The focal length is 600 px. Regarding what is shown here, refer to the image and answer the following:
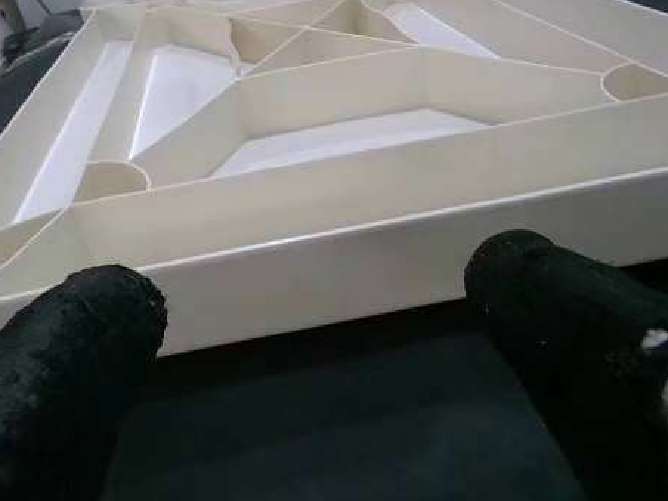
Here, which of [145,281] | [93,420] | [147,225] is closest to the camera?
[93,420]

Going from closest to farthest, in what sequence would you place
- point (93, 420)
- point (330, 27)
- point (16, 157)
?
1. point (93, 420)
2. point (16, 157)
3. point (330, 27)

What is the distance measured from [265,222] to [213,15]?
10.19 inches

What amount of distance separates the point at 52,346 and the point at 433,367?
0.358 ft

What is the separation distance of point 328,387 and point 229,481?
3.4 cm

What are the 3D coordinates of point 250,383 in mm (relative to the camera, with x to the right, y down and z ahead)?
(-22, 35, 160)

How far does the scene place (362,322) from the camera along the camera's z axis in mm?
175

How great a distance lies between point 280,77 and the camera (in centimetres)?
26.2

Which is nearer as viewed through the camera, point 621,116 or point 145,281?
point 145,281

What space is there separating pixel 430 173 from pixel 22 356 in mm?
129

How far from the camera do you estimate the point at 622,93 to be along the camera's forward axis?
0.680 feet

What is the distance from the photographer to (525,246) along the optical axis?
93 millimetres

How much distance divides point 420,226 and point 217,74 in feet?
0.838

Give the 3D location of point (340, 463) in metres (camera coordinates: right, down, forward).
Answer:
(0.001, 0.048, 0.139)

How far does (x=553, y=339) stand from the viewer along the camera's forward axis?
0.268 ft

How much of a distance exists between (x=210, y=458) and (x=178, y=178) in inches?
4.46

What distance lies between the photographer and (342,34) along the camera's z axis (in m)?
0.302

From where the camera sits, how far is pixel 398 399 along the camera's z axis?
0.497ft

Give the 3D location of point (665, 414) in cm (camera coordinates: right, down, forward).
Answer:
(3.4, 1.7, 6.6)

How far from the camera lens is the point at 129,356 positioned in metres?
0.085

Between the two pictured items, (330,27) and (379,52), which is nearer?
(379,52)

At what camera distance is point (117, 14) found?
456mm
